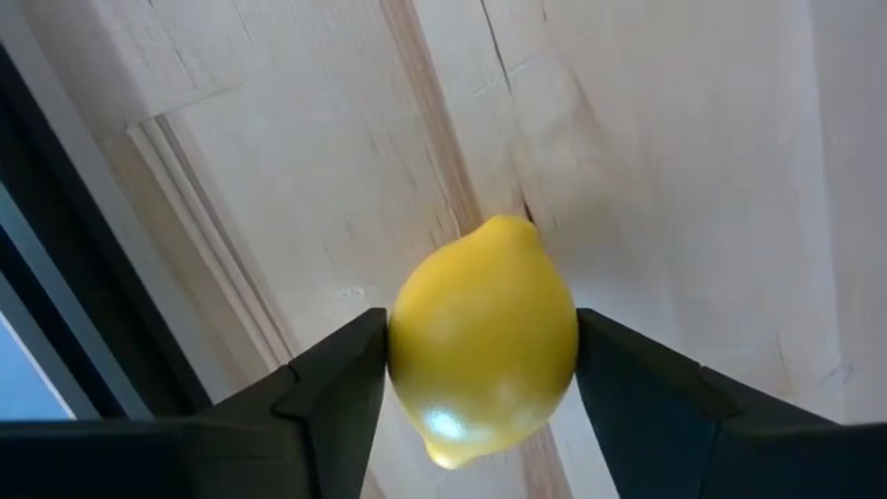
required jaw opening for the yellow lemon:
4.3 cm
the yellow lemon depth (from camera):
8.8 cm
